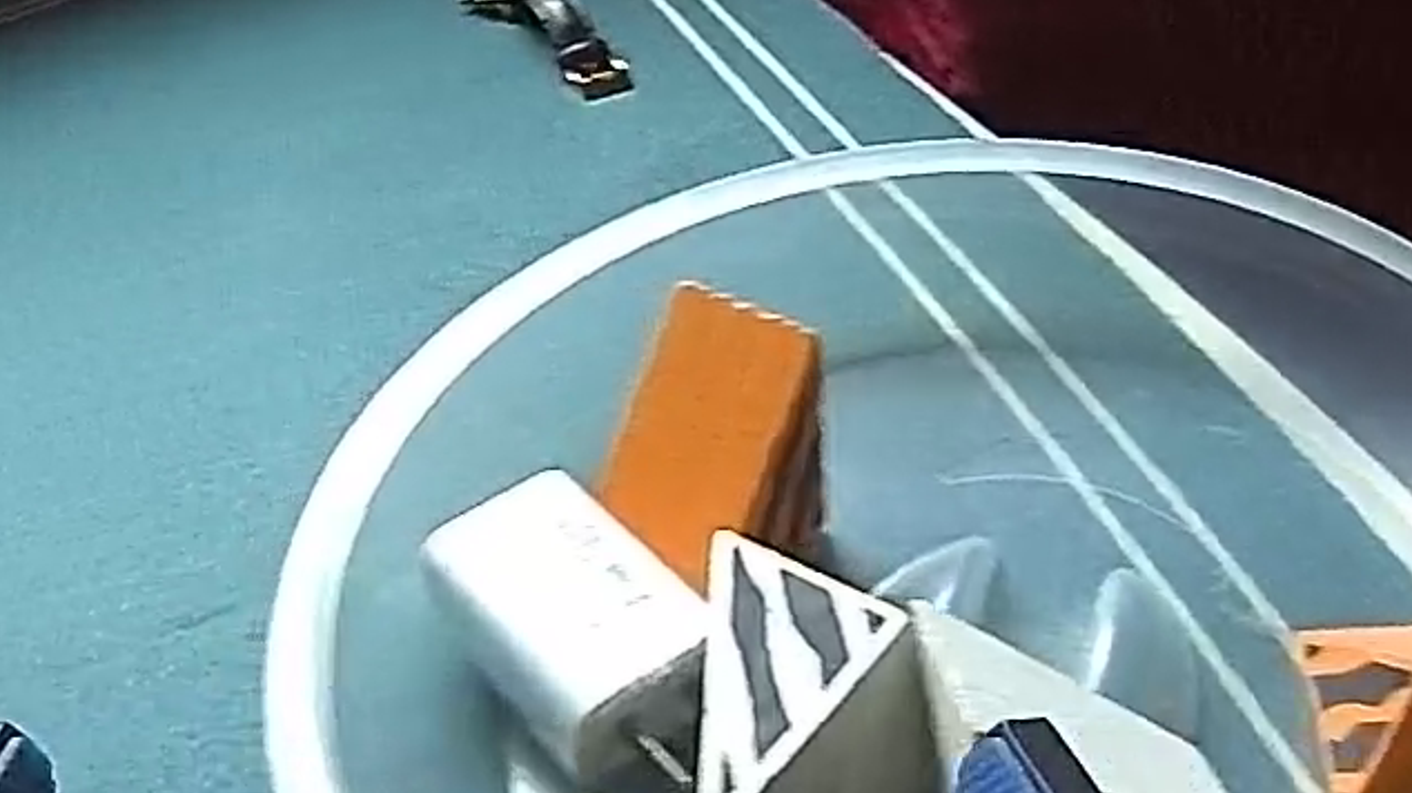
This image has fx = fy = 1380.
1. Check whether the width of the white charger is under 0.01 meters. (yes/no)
No.
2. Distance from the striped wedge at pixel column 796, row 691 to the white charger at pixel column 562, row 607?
The direct distance between the white charger and the striped wedge works out to 0.043 meters.
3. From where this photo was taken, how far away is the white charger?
The white charger sits 0.205 meters from the camera.
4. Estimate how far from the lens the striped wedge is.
From where the picture was taken, the striped wedge is about 0.175 meters away.
